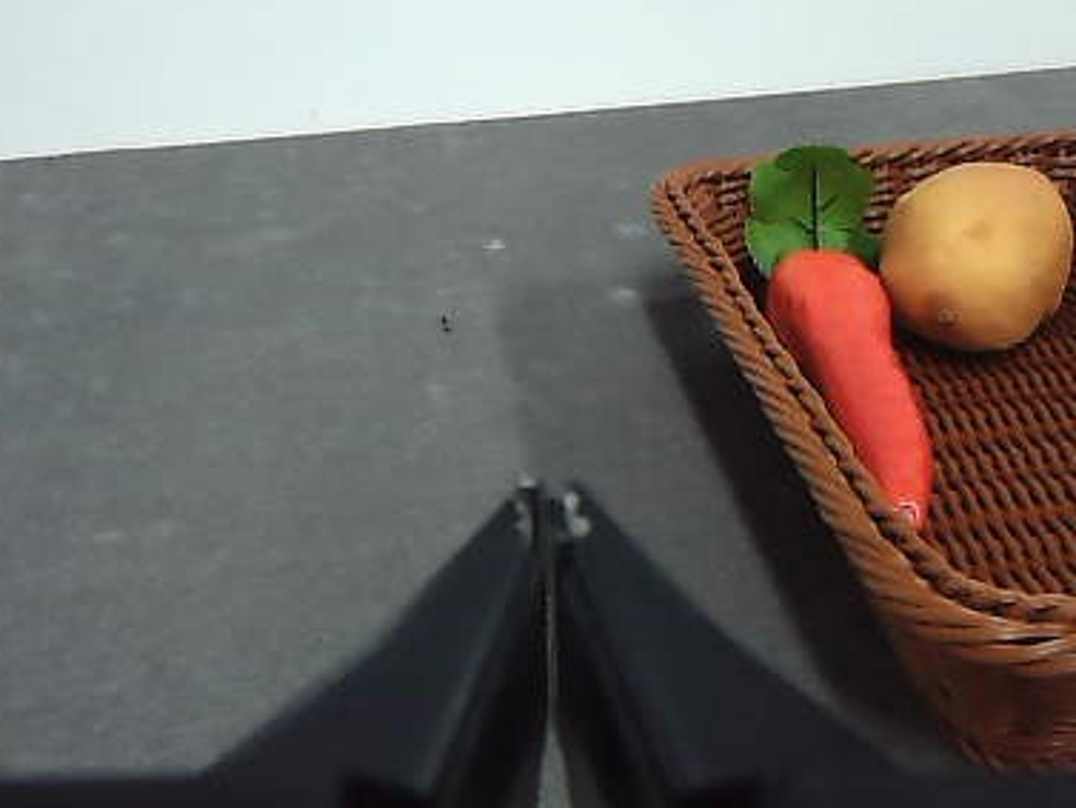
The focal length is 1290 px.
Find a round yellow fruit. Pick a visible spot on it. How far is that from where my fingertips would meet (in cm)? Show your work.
Where the fingertips would meet: at (549, 526), depth ≈ 13.3 cm
Round yellow fruit: at (974, 235), depth ≈ 44.0 cm
Forward = object depth − fingertip depth = 44.0 − 13.3 = 30.7 cm
Right of the fingertips ≈ 14.4 cm
Down from the fingertips ≈ -3.7 cm
Straight-line distance = √(forward² + right² + down²) = √(30.7² + 14.4² + (-3.7)²) = 34.1 cm
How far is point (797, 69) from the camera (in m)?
0.815
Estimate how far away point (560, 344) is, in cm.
51.3
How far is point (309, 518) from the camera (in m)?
0.411
